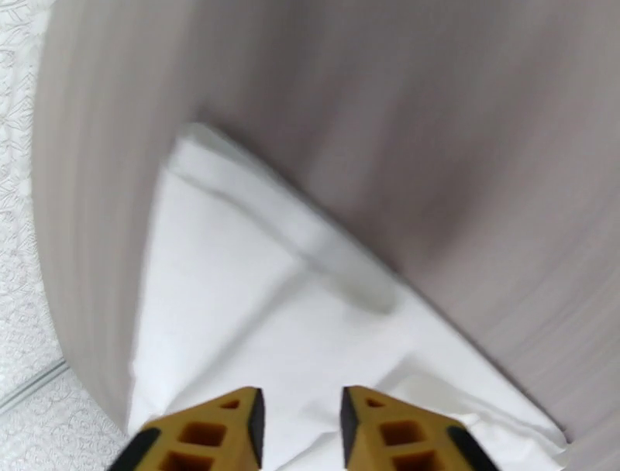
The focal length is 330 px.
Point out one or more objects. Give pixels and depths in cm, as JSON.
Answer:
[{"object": "flat white cloth", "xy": [232, 311], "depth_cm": 17.0}]

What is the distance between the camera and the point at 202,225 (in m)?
0.16

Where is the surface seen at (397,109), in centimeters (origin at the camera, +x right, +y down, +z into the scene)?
(2.9, -4.3, 9.9)

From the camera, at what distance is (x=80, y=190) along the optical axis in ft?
0.72

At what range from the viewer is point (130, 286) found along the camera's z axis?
22.2 centimetres

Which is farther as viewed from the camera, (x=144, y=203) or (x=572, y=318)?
(x=144, y=203)

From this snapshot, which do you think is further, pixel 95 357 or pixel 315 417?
pixel 95 357

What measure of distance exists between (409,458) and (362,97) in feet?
0.35

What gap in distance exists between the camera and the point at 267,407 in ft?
0.63

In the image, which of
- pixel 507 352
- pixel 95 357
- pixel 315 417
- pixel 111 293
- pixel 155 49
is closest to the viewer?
pixel 507 352

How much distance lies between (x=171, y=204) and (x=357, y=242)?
10.3 centimetres

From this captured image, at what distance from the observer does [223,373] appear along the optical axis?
7.88 inches

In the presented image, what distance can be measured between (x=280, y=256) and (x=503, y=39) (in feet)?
0.41

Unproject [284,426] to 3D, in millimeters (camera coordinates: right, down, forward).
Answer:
(-18, 128, 195)

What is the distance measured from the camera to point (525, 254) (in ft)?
0.31

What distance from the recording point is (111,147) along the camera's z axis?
0.18 metres

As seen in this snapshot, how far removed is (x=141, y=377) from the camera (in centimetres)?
29.1

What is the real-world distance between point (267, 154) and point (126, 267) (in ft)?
0.52
